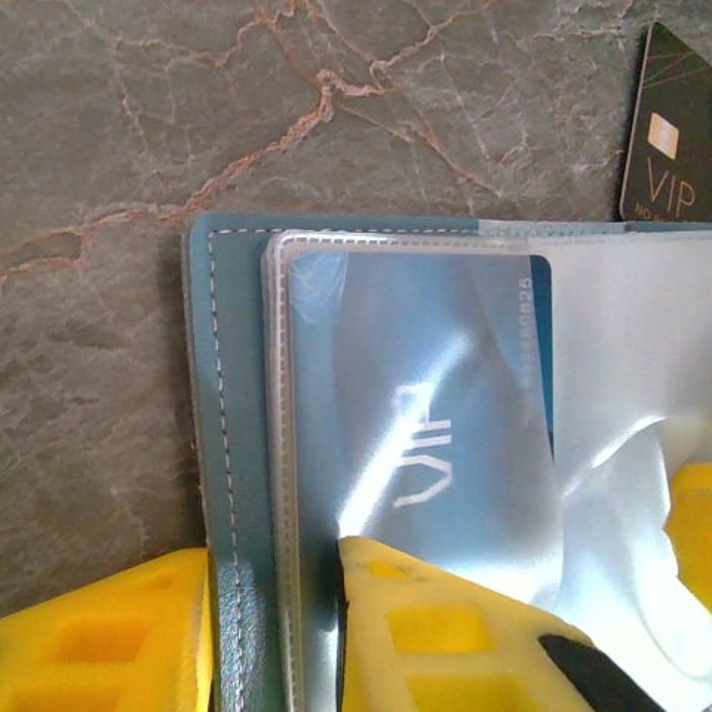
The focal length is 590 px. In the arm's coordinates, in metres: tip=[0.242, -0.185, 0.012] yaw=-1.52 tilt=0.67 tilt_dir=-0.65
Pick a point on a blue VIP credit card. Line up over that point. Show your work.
Blue VIP credit card: at (427, 430)
Going straight down, the gripper lands at: (279, 573)
Error right in the image ~ 0.025 m
Error up in the image ~ 0.022 m
Image right, in the arm's axes = (cos(yaw), sin(yaw)) = (cos(-1.52), sin(-1.52)) = (0.051, -0.999)
Image up, in the arm's axes = (-sin(yaw), cos(yaw)) = (0.999, 0.051)
Move = error right * image right + error up * image up = 0.025 * (0.051, -0.999) + 0.022 * (0.999, 0.051) = (0.023, -0.024) m
Goal = tip + move = (0.242, -0.185) + (0.023, -0.024) = (0.265, -0.209) m
Length of the move = sqrt(0.023**2 + (-0.024)**2) = 0.033 m
Lined up already (within 0.02 m)? 0.033 >= 0.02, so no
